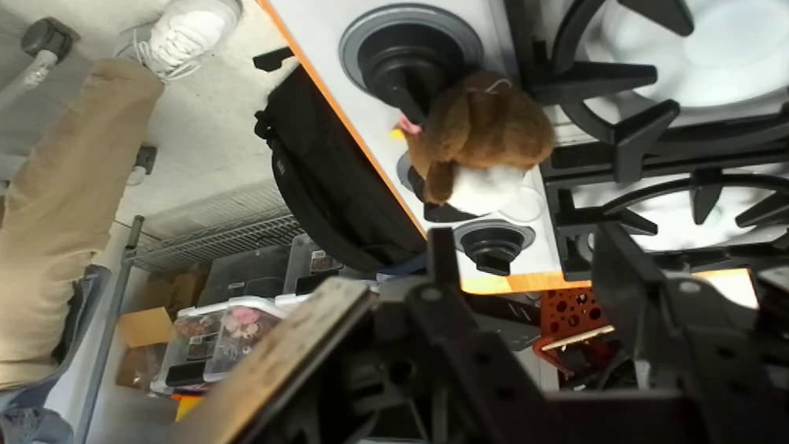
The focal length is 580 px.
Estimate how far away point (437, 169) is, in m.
0.20
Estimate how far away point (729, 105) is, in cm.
23.7
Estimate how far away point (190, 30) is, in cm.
102.9
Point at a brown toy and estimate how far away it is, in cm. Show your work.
Location: (489, 129)
Endpoints: (457, 84), (490, 167)
Span in pixels = sqrt((490 - 457)^2 + (167 - 84)^2) = 89 px
Actual span ≈ 3.1 cm
Depth = focal length * actual span / span in pixels = 580 * 3.1 / 89 = 20.2 cm
